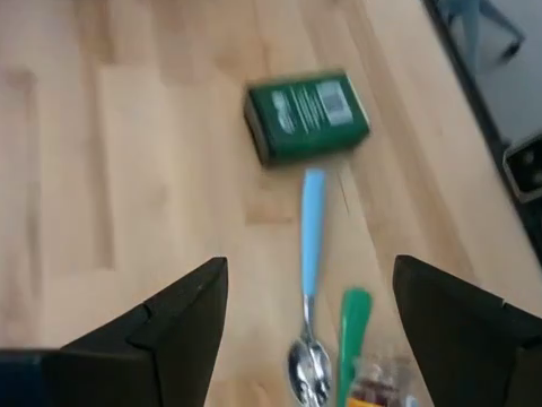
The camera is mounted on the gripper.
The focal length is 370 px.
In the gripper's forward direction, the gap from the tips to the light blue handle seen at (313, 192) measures 0.15 m.
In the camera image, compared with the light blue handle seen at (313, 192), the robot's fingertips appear lower.
